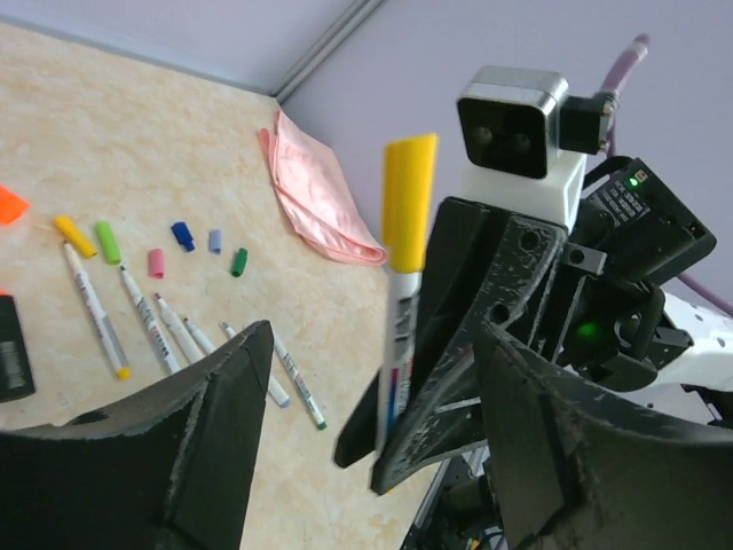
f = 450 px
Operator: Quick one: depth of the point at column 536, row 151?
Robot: 7.5 in
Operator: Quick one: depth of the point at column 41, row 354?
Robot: 12.9 in
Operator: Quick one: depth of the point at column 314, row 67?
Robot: 35.0 in
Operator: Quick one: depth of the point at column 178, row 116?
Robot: 24.0 in
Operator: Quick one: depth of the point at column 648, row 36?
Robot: 26.3 in
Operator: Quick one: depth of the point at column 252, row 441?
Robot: 4.9 in
